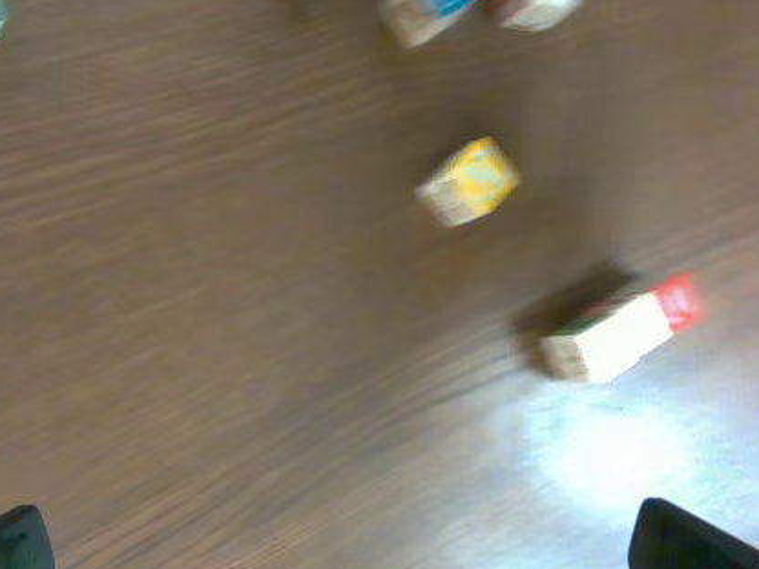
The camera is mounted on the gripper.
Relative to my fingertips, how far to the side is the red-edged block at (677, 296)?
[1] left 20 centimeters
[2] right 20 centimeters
2
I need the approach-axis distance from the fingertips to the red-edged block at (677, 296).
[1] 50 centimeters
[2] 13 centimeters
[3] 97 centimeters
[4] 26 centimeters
4
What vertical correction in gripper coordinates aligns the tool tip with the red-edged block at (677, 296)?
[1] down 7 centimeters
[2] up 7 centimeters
1
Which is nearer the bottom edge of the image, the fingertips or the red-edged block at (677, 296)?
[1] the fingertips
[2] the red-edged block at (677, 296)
1
